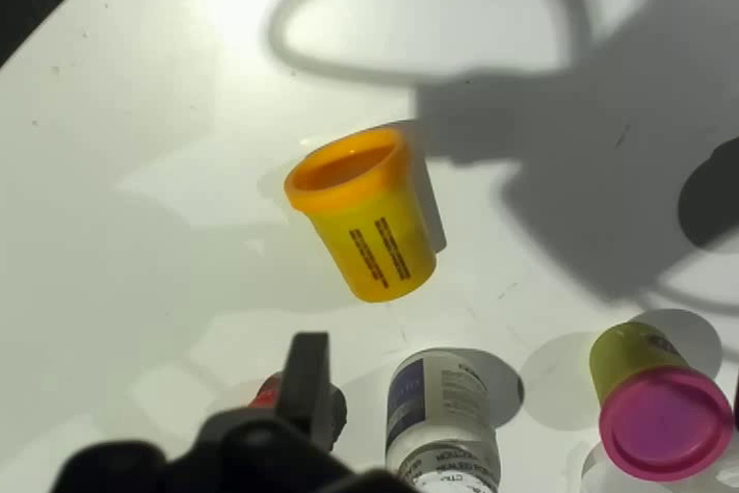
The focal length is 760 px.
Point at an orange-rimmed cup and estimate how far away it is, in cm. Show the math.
Position in the image: (373, 229)
Edge pixels: (342, 137), (390, 300)
Apparent size = √((390 − 342)² + (300 − 137)²) = 170 px
Physical size ≈ 6.9 cm
Depth = focal length × physical size / apparent size = 760 × 6.9 / 170 = 30.8 cm
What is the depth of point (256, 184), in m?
0.325
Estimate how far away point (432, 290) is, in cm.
34.4
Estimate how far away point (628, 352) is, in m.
0.322
